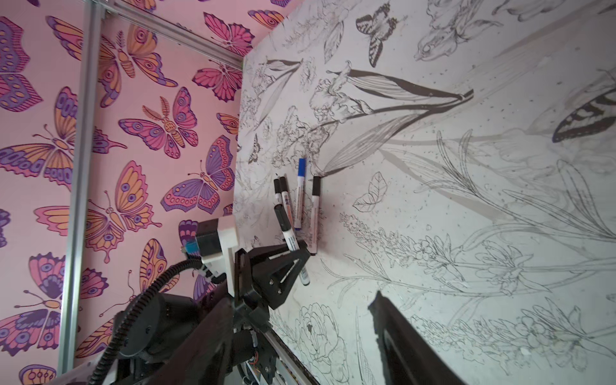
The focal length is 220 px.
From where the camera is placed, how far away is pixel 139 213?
0.645 m

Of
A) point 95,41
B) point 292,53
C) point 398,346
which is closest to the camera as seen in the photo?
point 398,346

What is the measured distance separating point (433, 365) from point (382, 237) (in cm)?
25.2

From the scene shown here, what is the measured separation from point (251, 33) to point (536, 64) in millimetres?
657

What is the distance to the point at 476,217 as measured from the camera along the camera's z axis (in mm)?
220

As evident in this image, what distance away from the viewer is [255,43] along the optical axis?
0.683 m

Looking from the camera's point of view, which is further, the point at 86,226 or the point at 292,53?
the point at 86,226

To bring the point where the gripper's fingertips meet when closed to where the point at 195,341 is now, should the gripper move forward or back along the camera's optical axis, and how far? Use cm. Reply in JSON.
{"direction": "back", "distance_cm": 2.4}

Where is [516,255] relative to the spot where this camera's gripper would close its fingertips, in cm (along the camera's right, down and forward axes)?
(19.5, 0.8, 10.2)

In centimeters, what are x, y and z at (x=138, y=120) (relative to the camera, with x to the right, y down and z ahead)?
(-47.4, -18.0, 62.8)

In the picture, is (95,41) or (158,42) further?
(158,42)

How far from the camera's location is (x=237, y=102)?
802mm

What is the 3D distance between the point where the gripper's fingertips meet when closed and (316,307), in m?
0.336

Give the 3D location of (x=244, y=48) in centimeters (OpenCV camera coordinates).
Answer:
(-19.1, -43.0, 72.0)

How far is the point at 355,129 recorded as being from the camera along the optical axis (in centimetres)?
34.8

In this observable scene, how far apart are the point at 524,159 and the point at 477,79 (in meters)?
0.089

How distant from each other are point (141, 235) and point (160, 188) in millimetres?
139

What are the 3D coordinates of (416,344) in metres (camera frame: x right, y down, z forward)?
(0.036, 0.045, 0.067)

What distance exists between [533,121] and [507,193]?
0.063m

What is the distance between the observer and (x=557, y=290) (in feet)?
0.581

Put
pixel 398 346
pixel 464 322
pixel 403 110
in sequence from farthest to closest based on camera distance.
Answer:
1. pixel 403 110
2. pixel 464 322
3. pixel 398 346

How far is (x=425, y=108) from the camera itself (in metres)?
0.265

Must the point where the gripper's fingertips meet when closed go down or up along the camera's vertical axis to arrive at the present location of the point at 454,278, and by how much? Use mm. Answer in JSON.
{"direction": "down", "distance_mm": 41}

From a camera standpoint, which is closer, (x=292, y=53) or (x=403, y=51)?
(x=403, y=51)

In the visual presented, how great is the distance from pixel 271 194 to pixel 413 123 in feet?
1.172

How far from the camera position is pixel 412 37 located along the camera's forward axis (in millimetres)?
284

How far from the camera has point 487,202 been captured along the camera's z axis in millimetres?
214
